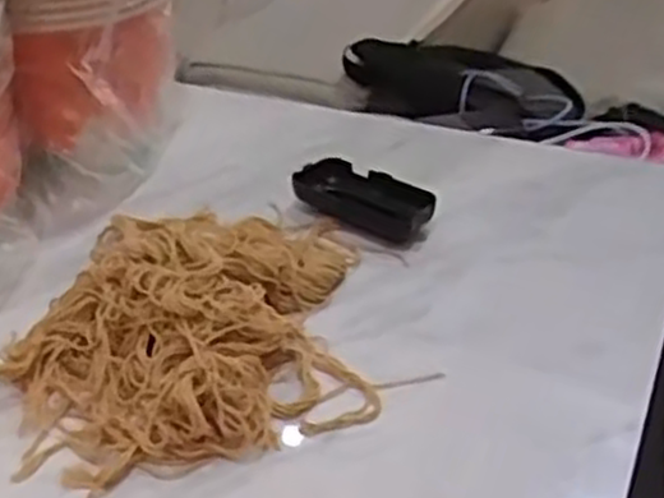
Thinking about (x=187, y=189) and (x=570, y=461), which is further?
(x=187, y=189)

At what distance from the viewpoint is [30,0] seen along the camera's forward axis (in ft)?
2.12

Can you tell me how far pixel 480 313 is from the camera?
59.8cm

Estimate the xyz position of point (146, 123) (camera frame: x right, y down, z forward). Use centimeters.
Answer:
(-15.2, -10.3, 76.1)

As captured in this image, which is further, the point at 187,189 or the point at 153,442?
the point at 187,189

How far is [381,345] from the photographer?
57.6 cm

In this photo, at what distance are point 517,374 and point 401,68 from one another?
1.847 feet

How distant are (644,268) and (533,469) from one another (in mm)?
221

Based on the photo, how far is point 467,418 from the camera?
52.1 centimetres

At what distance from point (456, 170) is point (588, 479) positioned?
0.33 m

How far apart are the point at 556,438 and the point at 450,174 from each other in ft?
0.95

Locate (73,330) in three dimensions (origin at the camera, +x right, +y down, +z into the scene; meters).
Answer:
(-0.153, 0.048, 0.544)

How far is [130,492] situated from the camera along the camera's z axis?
0.47 metres

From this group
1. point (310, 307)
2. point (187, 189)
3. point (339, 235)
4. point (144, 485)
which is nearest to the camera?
point (144, 485)

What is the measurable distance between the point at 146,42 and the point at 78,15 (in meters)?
0.08

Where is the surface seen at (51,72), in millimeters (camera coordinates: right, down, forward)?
(-206, -130, 683)

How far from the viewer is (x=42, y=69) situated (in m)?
0.68

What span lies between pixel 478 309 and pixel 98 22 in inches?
13.34

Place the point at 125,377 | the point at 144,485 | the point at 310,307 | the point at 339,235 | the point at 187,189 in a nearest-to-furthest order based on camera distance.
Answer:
the point at 144,485, the point at 125,377, the point at 310,307, the point at 339,235, the point at 187,189

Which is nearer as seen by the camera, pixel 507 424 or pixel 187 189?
pixel 507 424

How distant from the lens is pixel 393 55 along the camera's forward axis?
1053mm

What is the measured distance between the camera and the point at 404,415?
20.52 inches

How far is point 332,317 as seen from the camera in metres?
0.60
